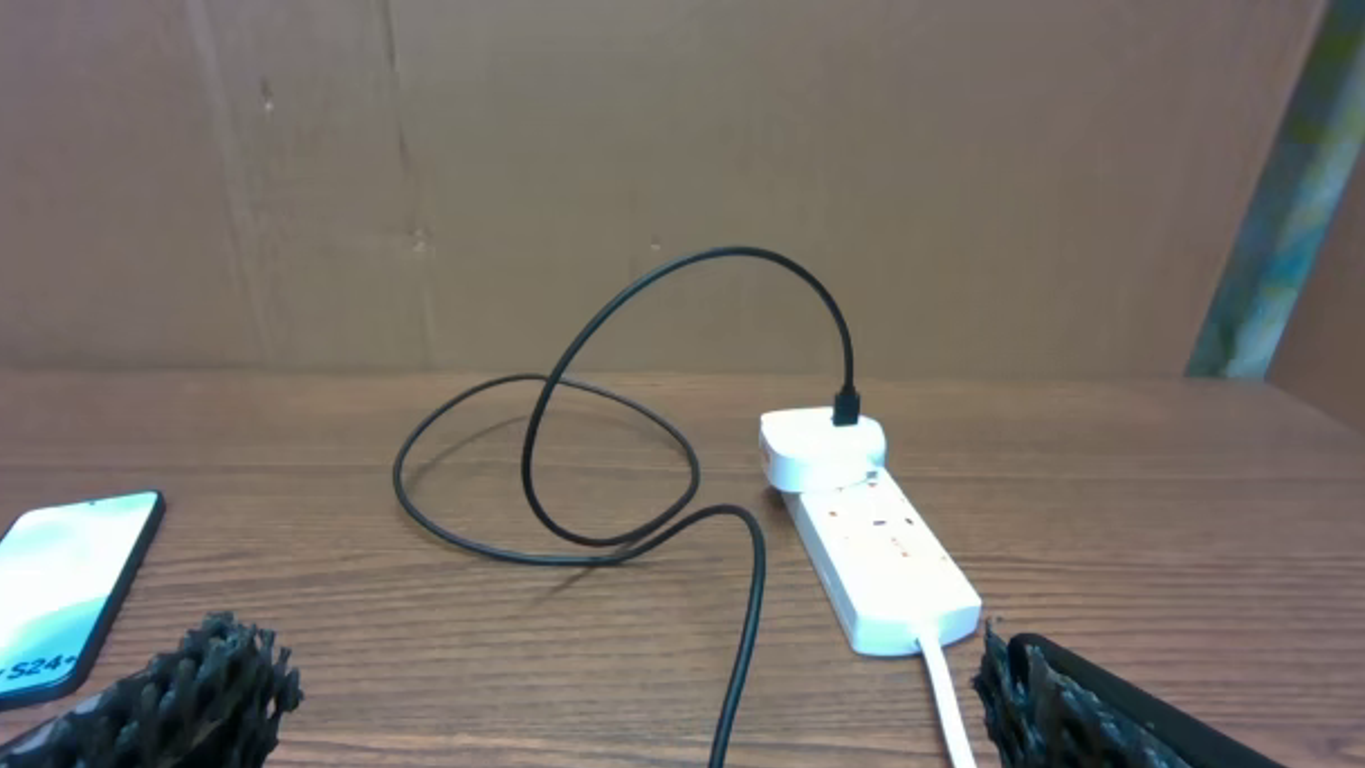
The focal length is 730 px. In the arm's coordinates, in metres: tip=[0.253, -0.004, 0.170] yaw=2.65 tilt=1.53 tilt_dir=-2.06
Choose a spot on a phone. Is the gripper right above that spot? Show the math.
Phone: at (25, 625)
Where the gripper would land: below the picture
Error right in the picture ≈ -0.292 m
Error up in the picture ≈ 0.186 m
Picture right, in the arm's axes = (cos(yaw), sin(yaw)) = (cos(2.65), sin(2.65)) = (-0.882, 0.472)
Picture up, in the arm's axes = (-sin(yaw), cos(yaw)) = (-0.472, -0.882)
Move = error right × picture right + error up × picture up = -0.292 × (-0.882, 0.472) + 0.186 × (-0.472, -0.882) = (0.170, -0.302) m
Goal = tip + move = (0.253, -0.004) + (0.170, -0.302) = (0.423, -0.306) m
Length of the move = √(0.170² + (-0.302)²) = 0.347 m
Lined up (within 0.02 m)? 0.347 ≥ 0.02, so no
